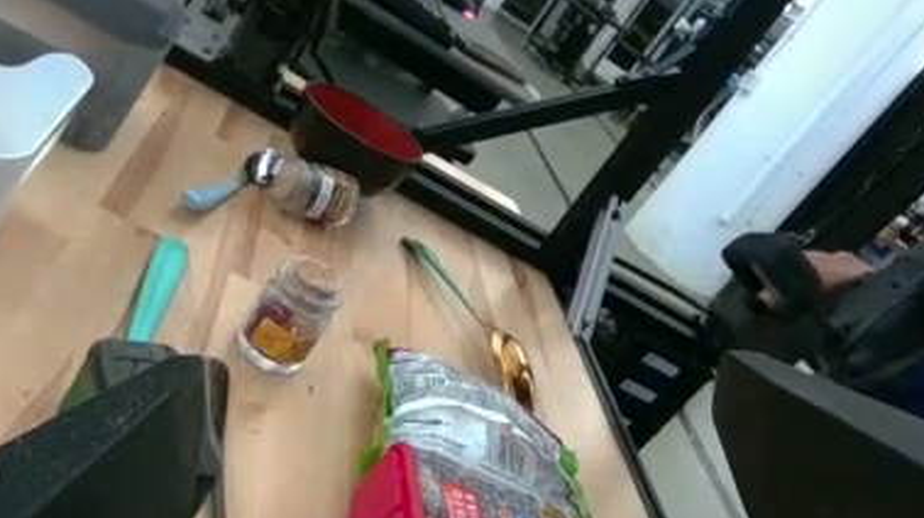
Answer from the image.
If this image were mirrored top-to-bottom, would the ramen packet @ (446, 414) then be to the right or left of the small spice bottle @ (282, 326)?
Right.
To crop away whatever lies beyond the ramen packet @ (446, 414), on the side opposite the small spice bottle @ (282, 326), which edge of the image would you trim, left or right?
Right.
